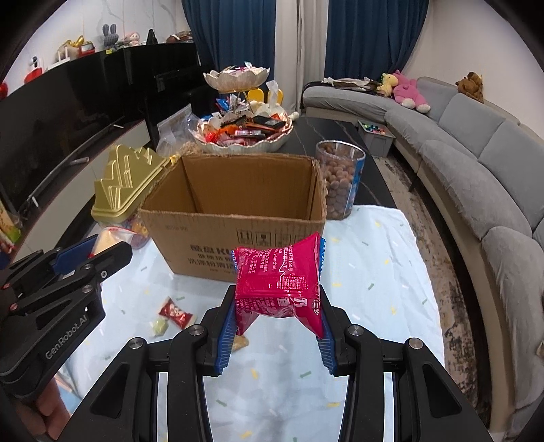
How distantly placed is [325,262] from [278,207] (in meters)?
0.133

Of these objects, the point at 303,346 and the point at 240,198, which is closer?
the point at 303,346

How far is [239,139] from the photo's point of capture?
48.4cm

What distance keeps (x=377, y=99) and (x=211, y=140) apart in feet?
5.925

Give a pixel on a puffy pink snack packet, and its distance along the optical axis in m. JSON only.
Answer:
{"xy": [279, 278], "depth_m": 0.095}

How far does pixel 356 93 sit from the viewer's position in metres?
1.510

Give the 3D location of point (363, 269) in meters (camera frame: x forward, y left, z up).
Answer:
(0.347, -0.157, -0.063)

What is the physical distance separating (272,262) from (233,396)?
23.5cm

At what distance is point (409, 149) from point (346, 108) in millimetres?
695

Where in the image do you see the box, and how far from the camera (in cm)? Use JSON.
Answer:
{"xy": [235, 234], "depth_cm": 23.6}

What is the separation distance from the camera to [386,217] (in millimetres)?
429

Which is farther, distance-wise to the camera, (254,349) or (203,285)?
(203,285)

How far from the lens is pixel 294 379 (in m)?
0.230

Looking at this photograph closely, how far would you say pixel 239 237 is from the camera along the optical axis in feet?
0.781

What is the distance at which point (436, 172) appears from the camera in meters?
0.822

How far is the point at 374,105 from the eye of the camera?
144.1 centimetres

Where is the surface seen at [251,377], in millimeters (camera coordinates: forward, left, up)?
(232, 32, -191)

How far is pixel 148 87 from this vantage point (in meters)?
1.133
